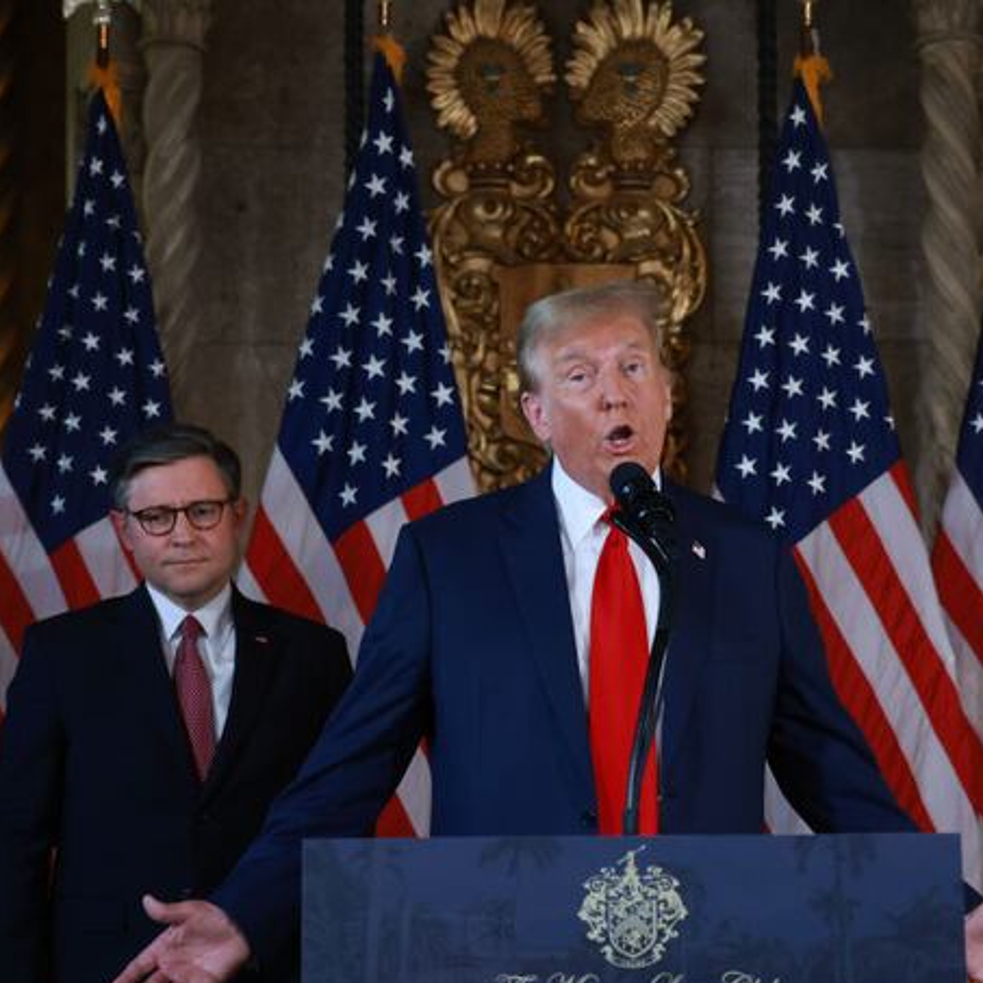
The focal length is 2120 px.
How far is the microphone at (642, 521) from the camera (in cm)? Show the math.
Opposite edges: (615, 467), (668, 562)
Real span across the view ≈ 13.5 cm
Apparent span = sqrt((668 - 615)^2 + (562 - 467)^2) = 109 px
Distance from the camera = focal length * real span / apparent span = 2120 * 13.5 / 109 = 262.6 cm
